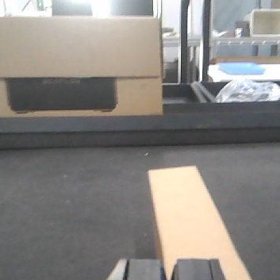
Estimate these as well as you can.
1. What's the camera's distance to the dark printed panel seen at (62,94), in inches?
Somewhere near 36 inches.
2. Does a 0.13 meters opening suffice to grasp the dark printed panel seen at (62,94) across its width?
yes
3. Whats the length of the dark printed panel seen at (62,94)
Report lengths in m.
Roughly 0.24 meters.
